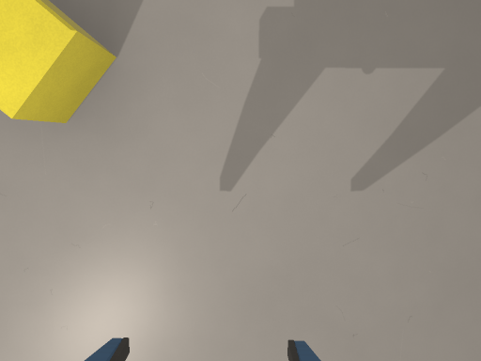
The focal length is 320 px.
Work out how much the end effector should move sideways and vertically to point at the cube. In centimetres, please. -> 6.1 centimetres left; 10.1 centimetres up.
Point (74,310), left or right of the fingertips, and how much, in centimetres? -> 8.1 centimetres left.
Does point (431,207) lie on the left-hand or right-hand side of the gripper? -> Right.
What's the approach distance from the fingertips to the cube, in centimetres? -> 1.8 centimetres.
sideways + vertical offset from gripper axis to point (423,30)
In centimetres, please. -> 10.3 centimetres right; 12.7 centimetres up.
Tell me whether point (431,207) is above or below the gripper axis in the wrist view, and how far. In centimetres, please. -> 3.7 centimetres up.
Along the direction of approach, how far does point (431,207) lie ahead of the tips, in centimetres? -> 6.5 centimetres.
